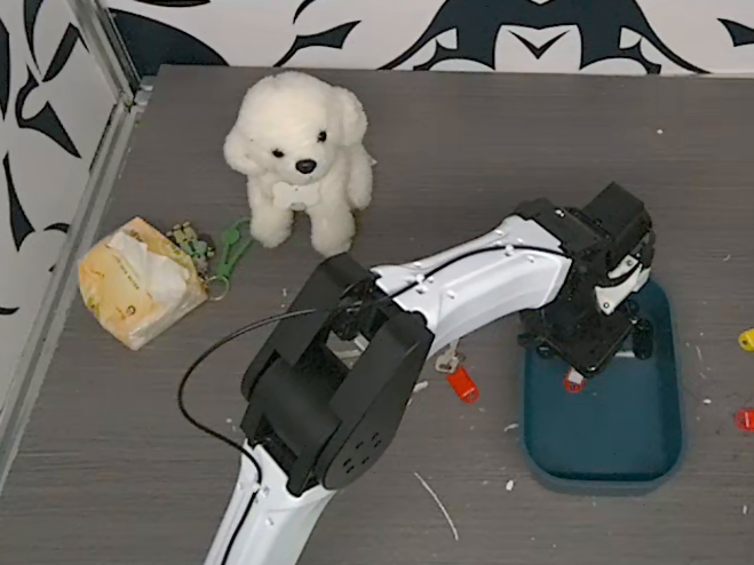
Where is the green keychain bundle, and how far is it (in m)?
(213, 259), 1.033 m
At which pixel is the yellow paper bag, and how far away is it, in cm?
(139, 280), 95.9 cm
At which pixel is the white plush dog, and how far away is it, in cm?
(298, 142), 92.1 cm
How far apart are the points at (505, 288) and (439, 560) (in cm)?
34.9
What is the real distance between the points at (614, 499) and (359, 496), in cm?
25.4
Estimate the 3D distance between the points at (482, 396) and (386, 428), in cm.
38.0
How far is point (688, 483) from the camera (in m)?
0.86
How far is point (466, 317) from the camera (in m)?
0.61
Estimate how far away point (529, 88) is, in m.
1.25
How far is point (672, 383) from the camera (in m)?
0.89
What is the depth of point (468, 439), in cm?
90.2
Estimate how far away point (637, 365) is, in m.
0.95
